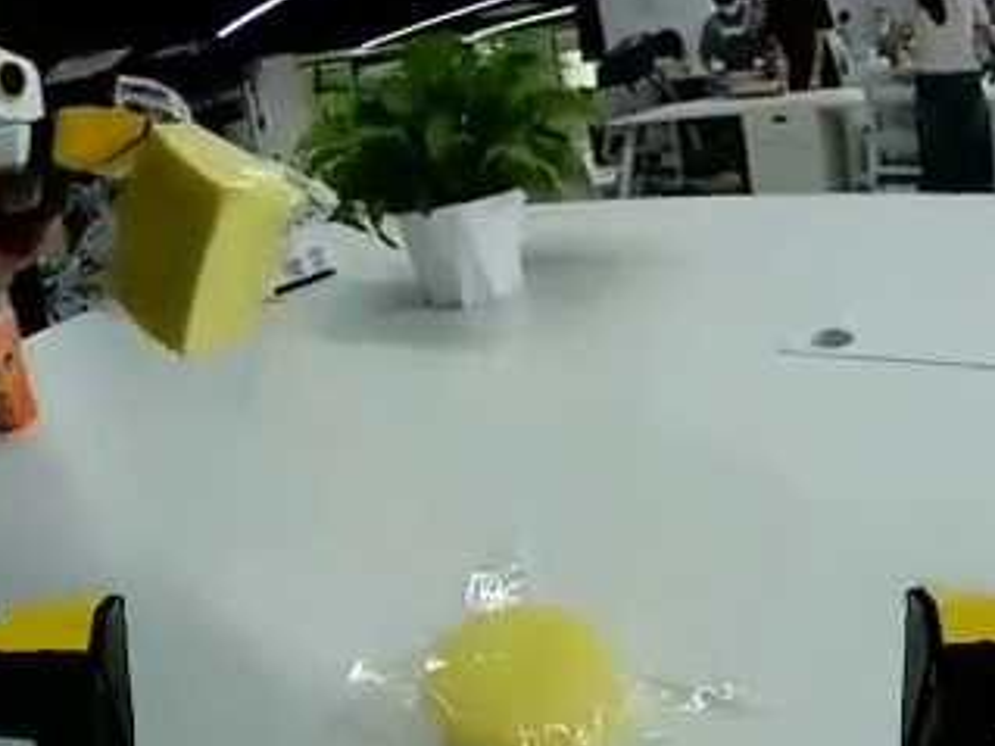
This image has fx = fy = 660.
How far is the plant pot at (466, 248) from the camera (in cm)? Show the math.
True span ≈ 13.0 cm
Opposite edges: (416, 265), (520, 241)
Span in the image = √((520 - 416)² + (265 - 241)²) = 107 px
Depth = focal length · true span / span in the image = 660 · 13.0 / 107 = 80.2 cm
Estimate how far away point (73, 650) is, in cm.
7.1
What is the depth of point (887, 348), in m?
0.483
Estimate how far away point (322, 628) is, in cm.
32.2
